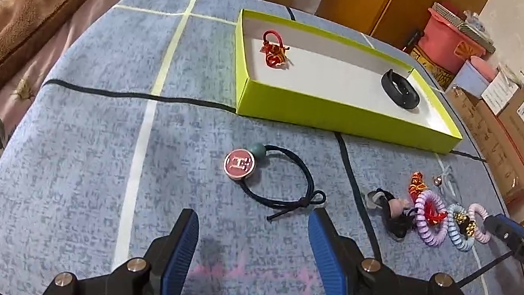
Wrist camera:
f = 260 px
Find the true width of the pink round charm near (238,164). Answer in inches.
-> 0.8 inches
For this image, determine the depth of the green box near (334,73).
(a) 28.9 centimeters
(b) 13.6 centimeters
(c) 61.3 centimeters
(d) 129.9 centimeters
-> (a)
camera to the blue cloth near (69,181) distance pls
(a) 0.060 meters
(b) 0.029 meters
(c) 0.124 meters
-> (c)
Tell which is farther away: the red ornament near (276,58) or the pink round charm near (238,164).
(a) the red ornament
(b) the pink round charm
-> (a)
